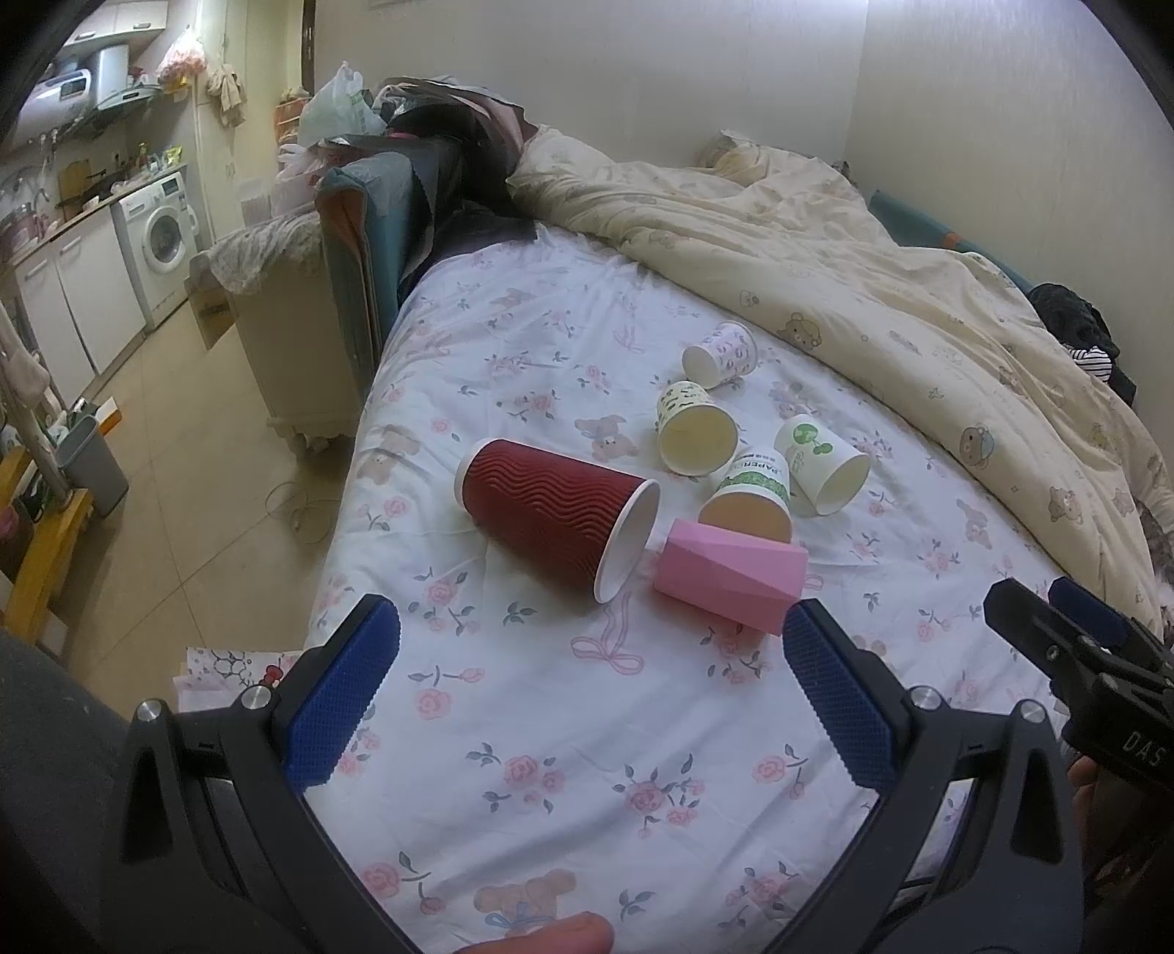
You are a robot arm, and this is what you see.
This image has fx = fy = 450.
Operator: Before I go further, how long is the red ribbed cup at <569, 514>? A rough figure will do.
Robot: 0.14m.
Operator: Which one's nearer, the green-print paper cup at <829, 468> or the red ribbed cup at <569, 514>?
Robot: The red ribbed cup.
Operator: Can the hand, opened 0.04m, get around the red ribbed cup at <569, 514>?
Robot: No.
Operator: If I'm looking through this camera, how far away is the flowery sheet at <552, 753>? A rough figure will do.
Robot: 0.22m.
